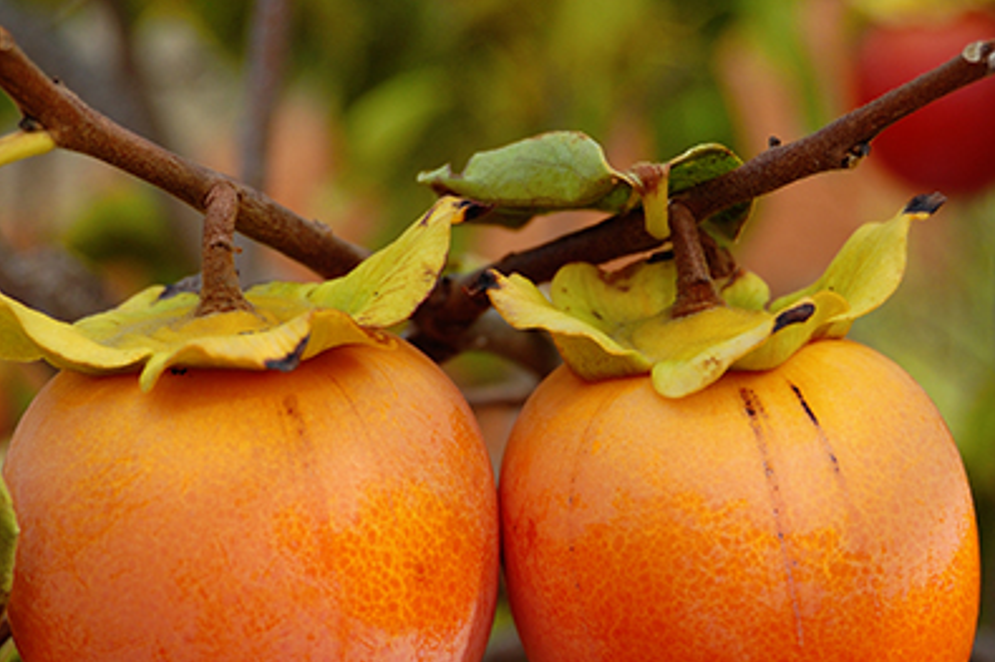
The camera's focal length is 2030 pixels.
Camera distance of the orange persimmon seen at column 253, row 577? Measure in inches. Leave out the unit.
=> 11.4
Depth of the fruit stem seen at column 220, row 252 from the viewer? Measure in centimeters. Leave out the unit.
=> 30.8
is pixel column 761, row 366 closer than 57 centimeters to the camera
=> yes
